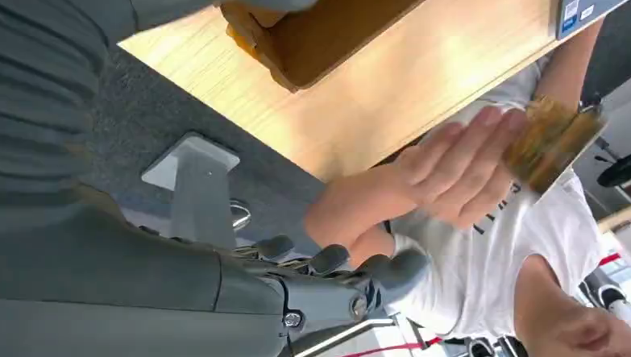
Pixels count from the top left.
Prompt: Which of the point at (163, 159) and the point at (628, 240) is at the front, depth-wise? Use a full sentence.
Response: Between the point at (163, 159) and the point at (628, 240), the one closer to the camera is the point at (163, 159).

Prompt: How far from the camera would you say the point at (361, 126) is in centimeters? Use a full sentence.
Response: From the viewpoint of this photo, the point at (361, 126) is 46.5 centimeters away.

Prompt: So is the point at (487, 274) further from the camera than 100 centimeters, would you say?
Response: no

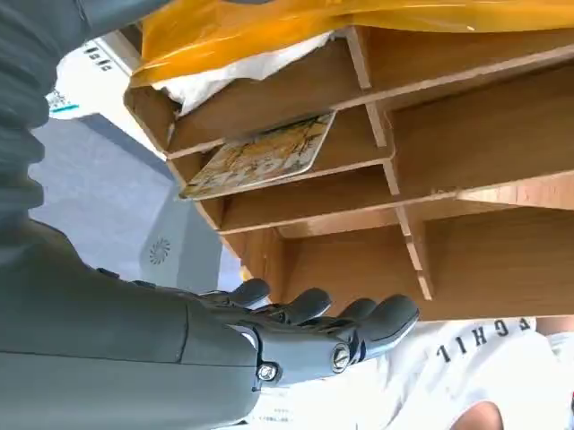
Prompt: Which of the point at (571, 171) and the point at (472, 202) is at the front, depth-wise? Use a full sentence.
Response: Between the point at (571, 171) and the point at (472, 202), the one closer to the camera is the point at (571, 171).

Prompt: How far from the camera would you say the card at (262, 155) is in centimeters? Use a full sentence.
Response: From the viewpoint of this photo, the card at (262, 155) is 14.3 centimeters away.

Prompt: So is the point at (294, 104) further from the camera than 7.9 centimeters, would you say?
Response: yes

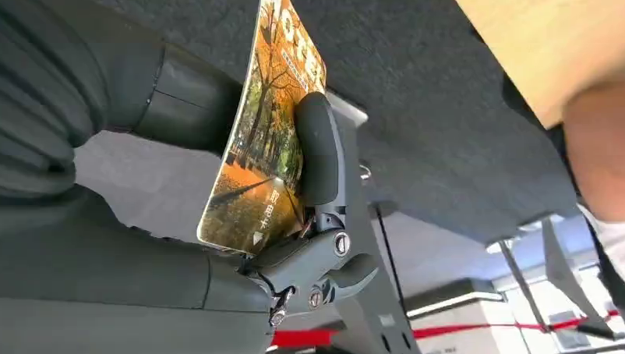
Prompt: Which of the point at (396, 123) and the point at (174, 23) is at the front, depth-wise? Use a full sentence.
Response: Between the point at (396, 123) and the point at (174, 23), the one closer to the camera is the point at (174, 23).

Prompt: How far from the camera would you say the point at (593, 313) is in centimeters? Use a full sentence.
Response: From the viewpoint of this photo, the point at (593, 313) is 252.9 centimeters away.

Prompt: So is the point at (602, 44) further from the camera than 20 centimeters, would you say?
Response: yes

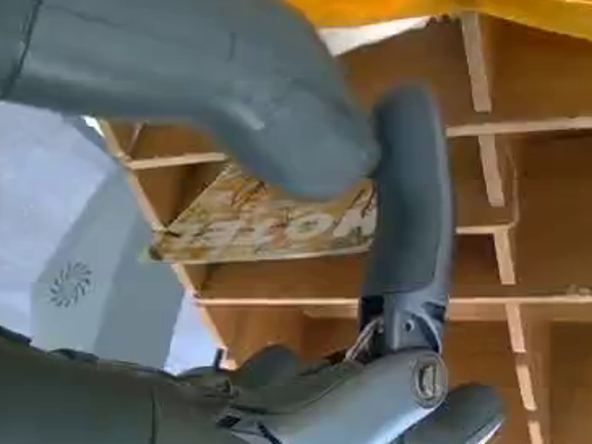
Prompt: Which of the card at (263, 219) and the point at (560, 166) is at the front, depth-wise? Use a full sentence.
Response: Between the card at (263, 219) and the point at (560, 166), the one closer to the camera is the card at (263, 219).

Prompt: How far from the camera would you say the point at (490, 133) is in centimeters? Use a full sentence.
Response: From the viewpoint of this photo, the point at (490, 133) is 15.5 centimeters away.

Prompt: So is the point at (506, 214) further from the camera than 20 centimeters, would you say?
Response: no

